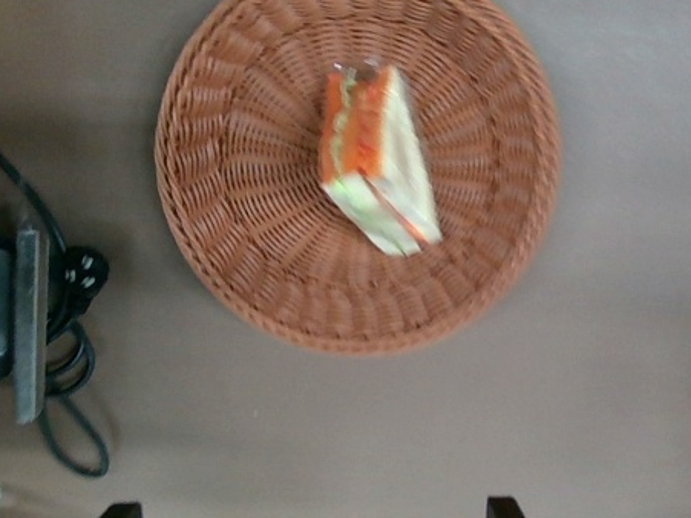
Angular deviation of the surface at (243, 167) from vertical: 83°
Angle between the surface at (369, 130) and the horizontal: 64°
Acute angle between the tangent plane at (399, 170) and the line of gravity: 18°
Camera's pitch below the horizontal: 72°
